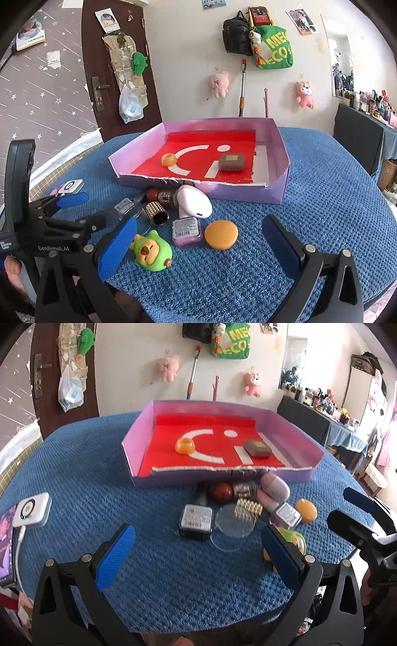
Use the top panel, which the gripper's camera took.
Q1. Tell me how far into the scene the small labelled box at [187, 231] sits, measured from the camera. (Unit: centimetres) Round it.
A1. 17 cm

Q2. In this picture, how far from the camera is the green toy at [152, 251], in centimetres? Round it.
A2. 13 cm

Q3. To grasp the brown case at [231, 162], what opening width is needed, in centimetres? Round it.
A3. 5 cm

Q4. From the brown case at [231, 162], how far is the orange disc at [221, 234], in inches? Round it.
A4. 6 in

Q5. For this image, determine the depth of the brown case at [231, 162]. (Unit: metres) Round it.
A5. 0.27 m

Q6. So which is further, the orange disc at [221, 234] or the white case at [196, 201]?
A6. The white case

